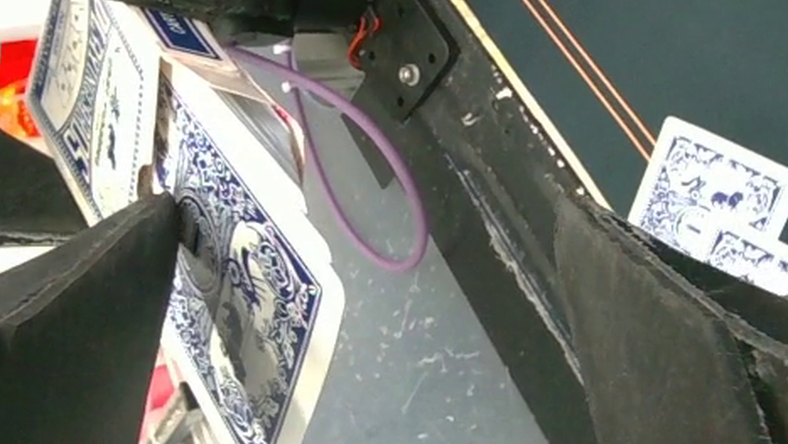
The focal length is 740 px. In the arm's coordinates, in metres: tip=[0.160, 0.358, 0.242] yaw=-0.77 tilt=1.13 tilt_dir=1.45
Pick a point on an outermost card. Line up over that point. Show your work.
Outermost card: pixel (243, 294)
Where the gripper would land: (363, 247)
Error right in the image ≈ 0.005 m (as if seen from straight overhead; perspective puts the point's pixel left of the landing spot)
Error up in the image ≈ -0.004 m
Image right, in the arm's axes = (cos(yaw), sin(yaw)) = (cos(-0.77), sin(-0.77)) = (0.718, -0.696)
Image up, in the arm's axes = (-sin(yaw), cos(yaw)) = (0.696, 0.718)
Move = error right × image right + error up × image up = 0.005 × (0.718, -0.696) + (-0.004) × (0.696, 0.718) = (0.001, -0.006) m
Goal = tip + move = (0.160, 0.358) + (0.001, -0.006) = (0.161, 0.352) m
Distance to move = √(0.001² + (-0.006)²) = 0.006 m
Lined up before moving (within 0.02 m)? 0.006 < 0.02, so yes
